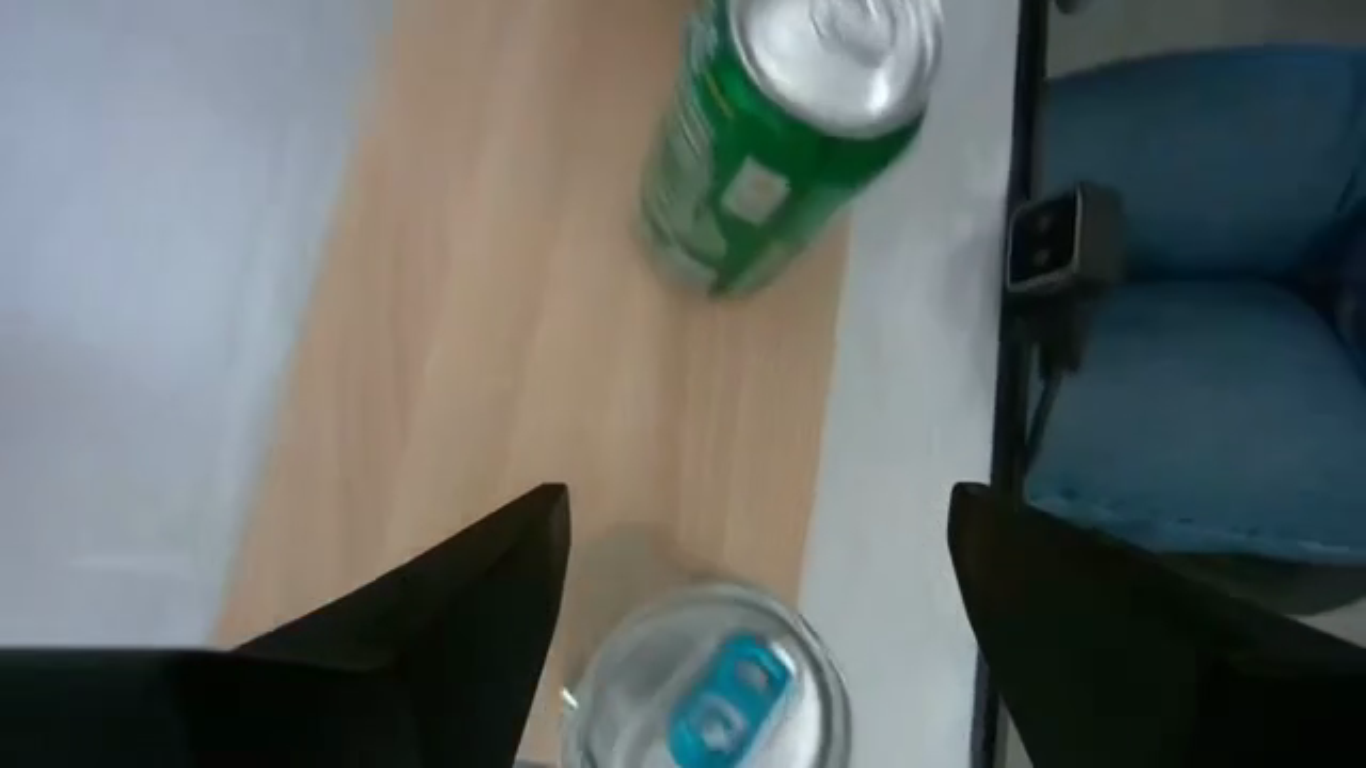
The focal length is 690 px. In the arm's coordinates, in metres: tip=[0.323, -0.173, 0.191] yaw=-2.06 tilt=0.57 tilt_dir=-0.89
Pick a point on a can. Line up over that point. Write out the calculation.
Can: pixel (795, 116)
Spot straight below the gripper: (617, 511)
Offset right in the picture ≈ 0.021 m
Offset up in the picture ≈ 0.087 m
Picture right, in the arm's axes = (cos(yaw), sin(yaw)) = (cos(-2.06), sin(-2.06)) = (-0.470, -0.883)
Picture up, in the arm's axes = (-sin(yaw), cos(yaw)) = (0.883, -0.470)
Move = offset right × picture right + offset up × picture up = 0.021 × (-0.470, -0.883) + 0.087 × (0.883, -0.470) = (0.067, -0.059) m
New position = tip + move = (0.323, -0.173) + (0.067, -0.059) = (0.390, -0.232) m
Length of the move = √(0.067² + (-0.059)²) = 0.089 m
Lined up before moving (within 0.02 m)? 0.089 ≥ 0.02, so no
